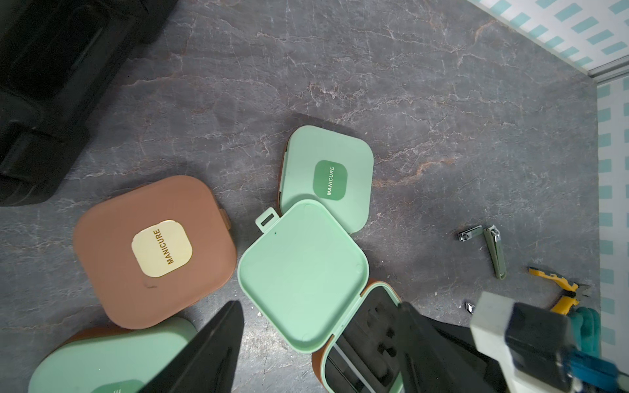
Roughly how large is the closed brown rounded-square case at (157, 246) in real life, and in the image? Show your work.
Real size ~ 10.4 cm
Endpoints: (130, 192), (187, 306)
Size in pixels = sqrt((187 - 130)**2 + (306 - 192)**2) = 127 px
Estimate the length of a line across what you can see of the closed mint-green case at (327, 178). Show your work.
Real size ~ 10.7 cm
Endpoints: (282, 166), (370, 190)
Size in pixels = sqrt((370 - 282)**2 + (190 - 166)**2) = 91 px
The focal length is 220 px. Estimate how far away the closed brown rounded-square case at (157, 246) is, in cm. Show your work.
Distance = focal length * real size / size in pixels = 220 * 10.4 / 127 = 18.0 cm
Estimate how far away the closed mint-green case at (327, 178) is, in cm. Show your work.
Distance = focal length * real size / size in pixels = 220 * 10.7 / 91 = 25.9 cm
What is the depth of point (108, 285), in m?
0.176
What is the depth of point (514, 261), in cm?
38.1
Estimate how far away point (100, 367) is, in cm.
17.0
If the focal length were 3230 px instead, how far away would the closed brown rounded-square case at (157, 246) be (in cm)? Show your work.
Distance = focal length * real size / size in pixels = 3230 * 10.4 / 127 = 264.5 cm
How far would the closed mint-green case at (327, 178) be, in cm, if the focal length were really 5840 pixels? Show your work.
Distance = focal length * real size / size in pixels = 5840 * 10.7 / 91 = 686.7 cm
